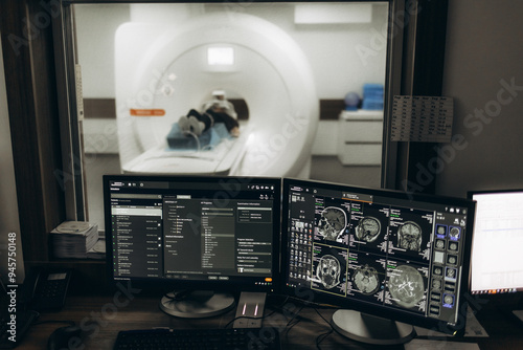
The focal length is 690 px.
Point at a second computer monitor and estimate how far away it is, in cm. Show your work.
Pixel: (377, 253)
Endpoints: (282, 225), (467, 280)
Size in the image = √((467 - 282)² + (280 - 225)²) = 193 px
Actual size ≈ 53.4 cm
Depth = focal length · actual size / size in the image = 690 · 53.4 / 193 = 190.9 cm
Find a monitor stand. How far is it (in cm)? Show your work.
Pixel: (371, 328)
Endpoints: (332, 321), (413, 336)
Size in the image = √((413 - 332)² + (336 - 321)²) = 82 px
Actual size ≈ 23.8 cm
Depth = focal length · actual size / size in the image = 690 · 23.8 / 82 = 200.3 cm
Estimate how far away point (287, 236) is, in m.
2.030
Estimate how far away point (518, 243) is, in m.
2.025
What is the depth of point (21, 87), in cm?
218.1
